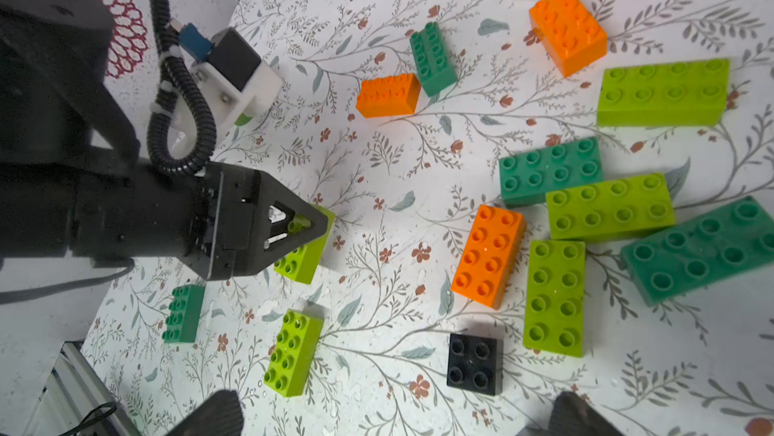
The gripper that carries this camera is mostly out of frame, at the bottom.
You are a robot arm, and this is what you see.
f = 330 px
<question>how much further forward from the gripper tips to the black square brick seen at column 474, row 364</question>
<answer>3.5 inches</answer>
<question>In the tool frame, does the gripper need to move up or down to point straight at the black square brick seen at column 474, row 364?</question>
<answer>Down</answer>
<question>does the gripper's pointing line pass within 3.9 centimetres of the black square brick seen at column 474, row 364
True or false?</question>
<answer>False</answer>
